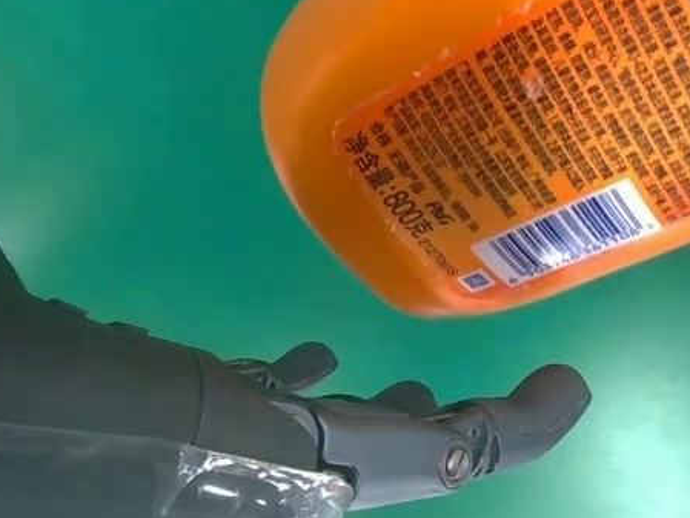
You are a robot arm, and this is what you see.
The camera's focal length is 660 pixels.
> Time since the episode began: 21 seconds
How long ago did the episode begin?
21 seconds ago
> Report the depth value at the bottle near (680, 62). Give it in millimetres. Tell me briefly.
The bottle near (680, 62) sits 98 millimeters from the camera.
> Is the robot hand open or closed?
The hand is open, with its fingers extended.
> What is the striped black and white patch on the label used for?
It is a barcode, scanned to identify the product.
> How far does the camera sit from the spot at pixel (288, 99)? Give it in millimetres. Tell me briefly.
The spot at pixel (288, 99) has a depth from the camera of 128 millimeters.
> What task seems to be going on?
Reaching for an orange bottle
